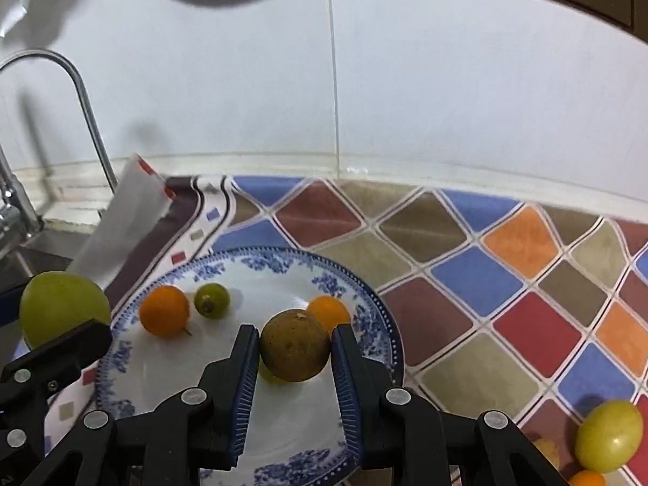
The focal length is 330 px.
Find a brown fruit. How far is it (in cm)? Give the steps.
Location: (294, 341)
Edge pixels: (271, 318), (315, 374)
Size in the image = √((315 - 271)² + (374 - 318)²) = 71 px
Actual size ≈ 2.6 cm
Depth = focal length × actual size / size in the image = 330 × 2.6 / 71 = 12.1 cm
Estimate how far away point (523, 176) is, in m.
0.283
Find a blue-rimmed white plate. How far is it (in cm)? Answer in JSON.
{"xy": [294, 456], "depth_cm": 16.1}
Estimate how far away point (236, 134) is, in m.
0.346
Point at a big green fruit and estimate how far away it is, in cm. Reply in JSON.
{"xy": [58, 302], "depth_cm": 12.0}
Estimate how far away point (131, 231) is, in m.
0.331
